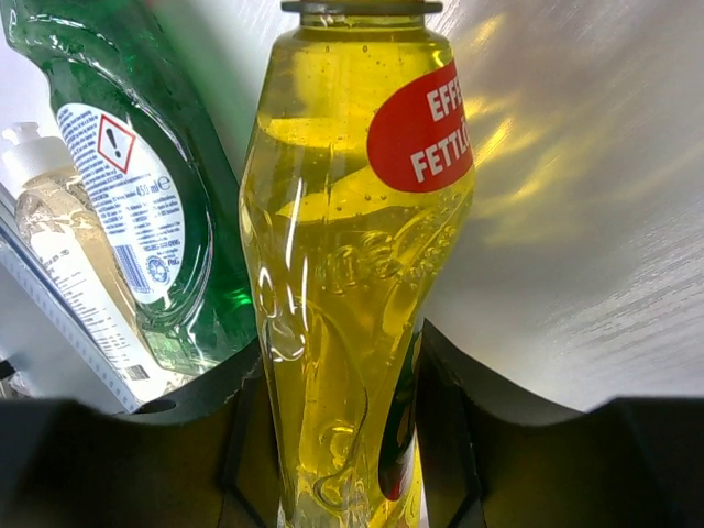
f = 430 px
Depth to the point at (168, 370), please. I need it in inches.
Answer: 8.4 inches or so.
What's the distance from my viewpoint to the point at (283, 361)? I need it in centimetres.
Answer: Around 8.6 centimetres.
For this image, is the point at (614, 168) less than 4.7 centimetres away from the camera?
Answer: no
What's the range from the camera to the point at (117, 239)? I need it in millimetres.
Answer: About 178 millimetres from the camera.
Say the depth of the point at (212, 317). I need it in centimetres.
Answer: Looks like 17.2 centimetres.
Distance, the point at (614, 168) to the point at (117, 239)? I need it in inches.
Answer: Best guess: 7.1 inches.
